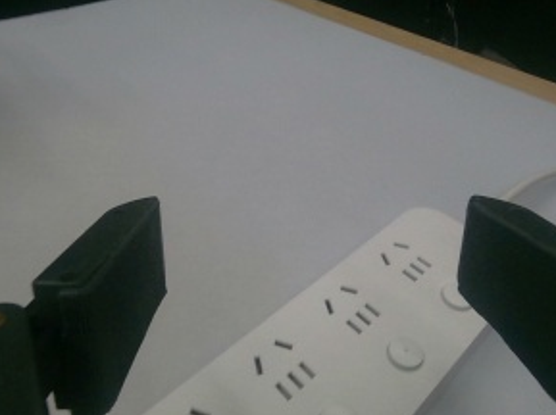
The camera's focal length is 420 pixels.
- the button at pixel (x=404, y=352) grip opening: 1.5 cm
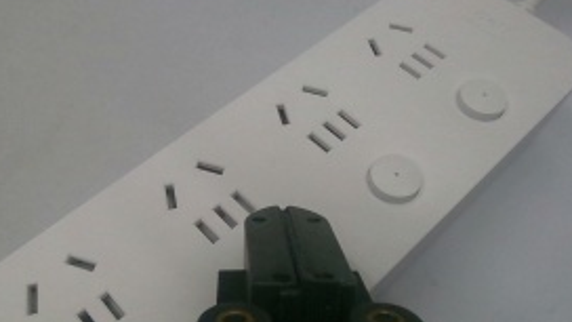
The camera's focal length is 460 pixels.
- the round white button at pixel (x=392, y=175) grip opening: 1.4 cm
